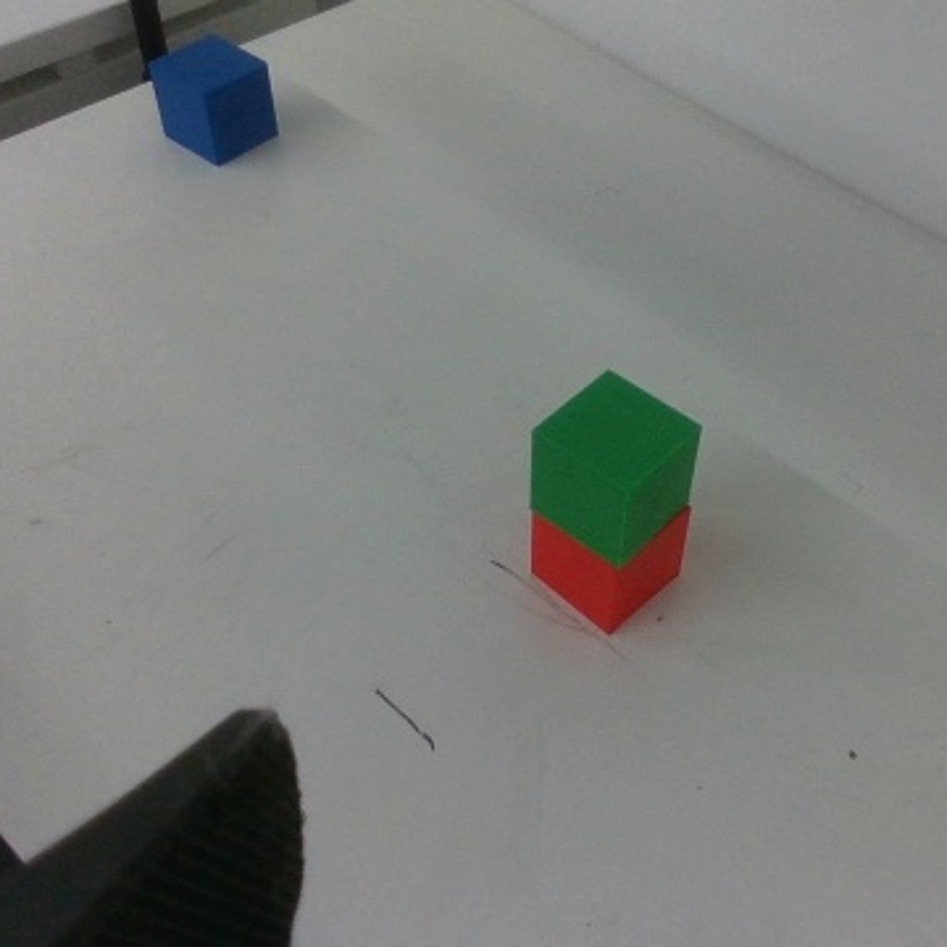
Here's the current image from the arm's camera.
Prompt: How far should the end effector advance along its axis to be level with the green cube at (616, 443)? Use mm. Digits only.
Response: 347

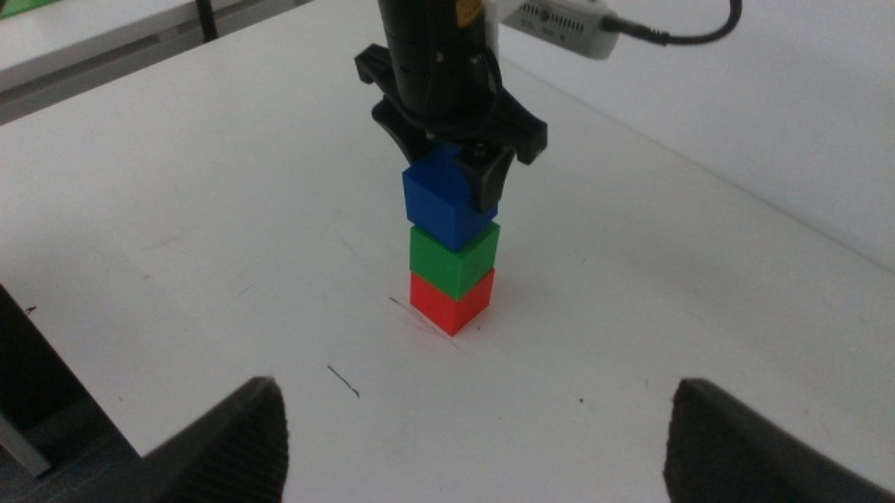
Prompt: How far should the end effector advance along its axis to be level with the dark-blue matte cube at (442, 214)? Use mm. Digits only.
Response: 313

